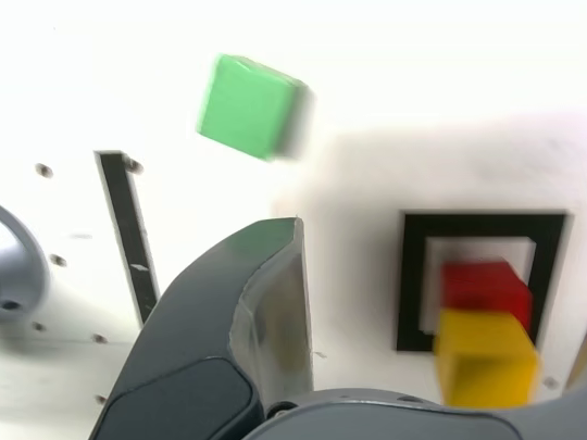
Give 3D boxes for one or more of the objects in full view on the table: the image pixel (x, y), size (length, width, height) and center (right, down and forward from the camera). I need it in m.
red cube: [482, 286], [0.046, 0.021, 0.042], [0.111, 0.037, 0.247] m

